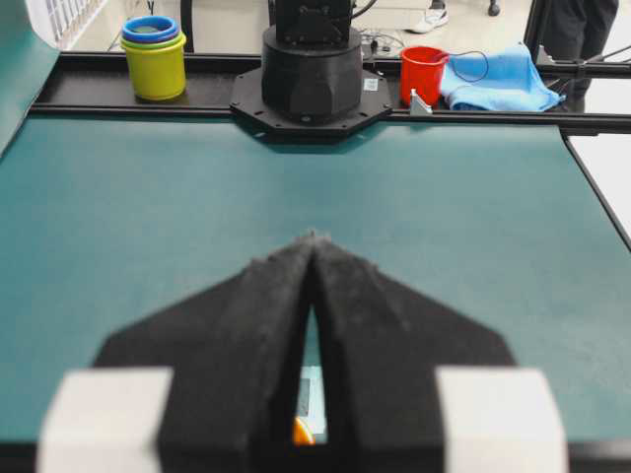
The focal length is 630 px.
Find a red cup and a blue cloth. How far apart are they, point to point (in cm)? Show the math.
Red cup: pixel (423, 72), depth ≈ 80.5 cm
Blue cloth: pixel (498, 83), depth ≈ 88.5 cm
Difference across the image ≈ 12.1 cm
Depth difference = 88.5 - 80.5 = 8.0 cm
Distance = √(difference across the image² + depth difference²) = √(12.1² + 8.0²) = 14.5 cm
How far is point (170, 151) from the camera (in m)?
0.756
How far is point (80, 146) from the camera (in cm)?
76.7
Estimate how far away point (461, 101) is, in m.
0.828
